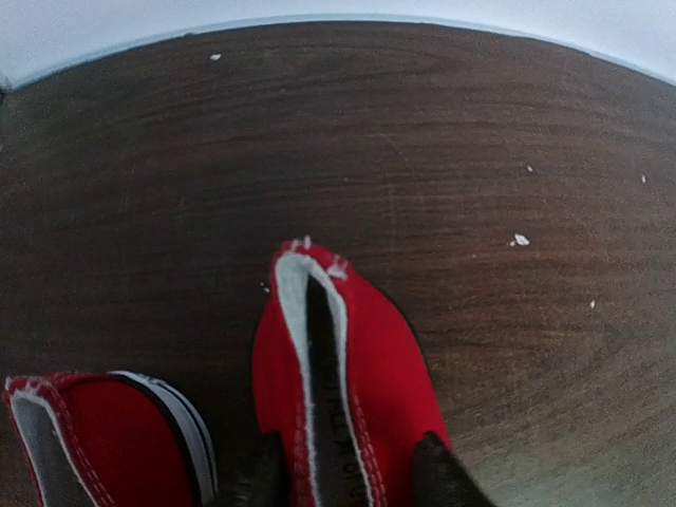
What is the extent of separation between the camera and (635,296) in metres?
0.163

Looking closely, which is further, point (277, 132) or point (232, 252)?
point (277, 132)

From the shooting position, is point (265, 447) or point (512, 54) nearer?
point (265, 447)

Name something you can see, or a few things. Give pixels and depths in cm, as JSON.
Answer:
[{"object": "red sneaker", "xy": [359, 359], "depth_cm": 8.4}]

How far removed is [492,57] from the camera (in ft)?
0.695

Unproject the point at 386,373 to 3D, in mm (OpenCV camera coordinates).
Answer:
(10, 27, 87)

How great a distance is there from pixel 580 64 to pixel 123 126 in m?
0.349

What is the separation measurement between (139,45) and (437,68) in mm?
214

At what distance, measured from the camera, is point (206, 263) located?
0.499 feet

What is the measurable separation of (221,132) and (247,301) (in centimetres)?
9.4

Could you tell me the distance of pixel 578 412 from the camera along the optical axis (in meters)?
0.142

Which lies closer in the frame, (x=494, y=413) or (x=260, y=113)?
(x=494, y=413)

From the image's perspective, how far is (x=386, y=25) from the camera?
0.699 ft

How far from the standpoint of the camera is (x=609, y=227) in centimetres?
17.6

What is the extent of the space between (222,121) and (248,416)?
150 millimetres

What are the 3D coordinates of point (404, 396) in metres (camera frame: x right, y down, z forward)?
(0.015, 0.034, 0.087)

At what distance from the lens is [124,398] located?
0.091 m

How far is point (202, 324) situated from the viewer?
0.144 m
